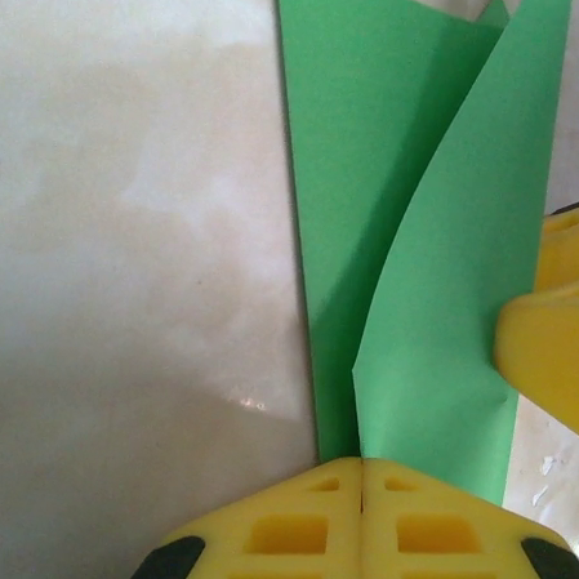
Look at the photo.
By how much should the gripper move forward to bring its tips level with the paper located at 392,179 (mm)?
Around 31 mm.
